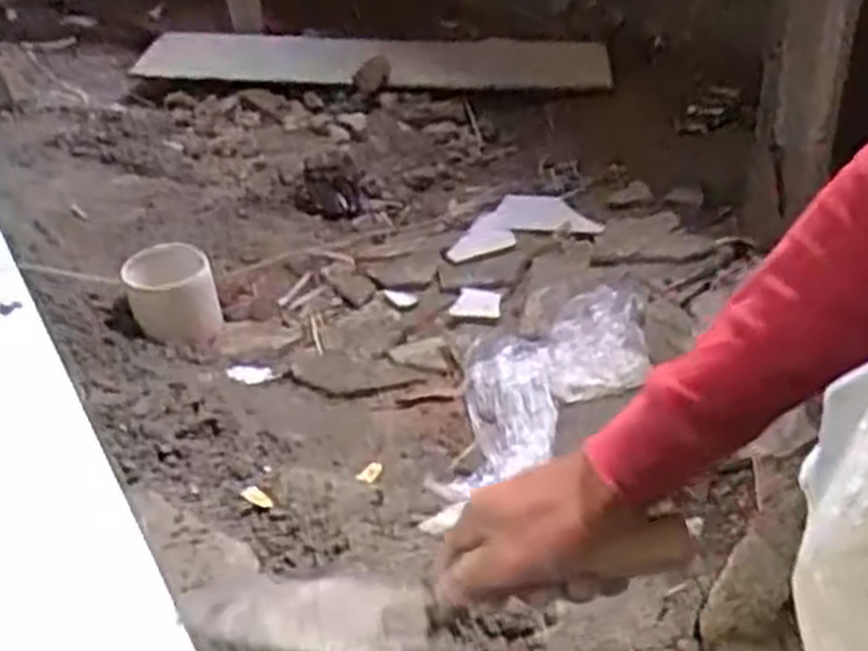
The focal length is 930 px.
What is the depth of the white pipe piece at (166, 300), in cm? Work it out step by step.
Endpoints: (125, 293), (218, 294)
Actual span ≈ 10.5 cm
Span in pixels = √((218 − 125)² + (294 − 293)²) = 93 px
Depth = focal length × actual span ÷ span in pixels = 930 × 10.5 ÷ 93 = 105.0 cm
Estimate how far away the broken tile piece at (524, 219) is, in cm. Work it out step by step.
Endpoints: (445, 257), (602, 225)
Actual span ≈ 20.9 cm
Span in pixels = √((602 − 445)² + (257 − 225)²) = 160 px
Depth = focal length × actual span ÷ span in pixels = 930 × 20.9 ÷ 160 = 121.5 cm
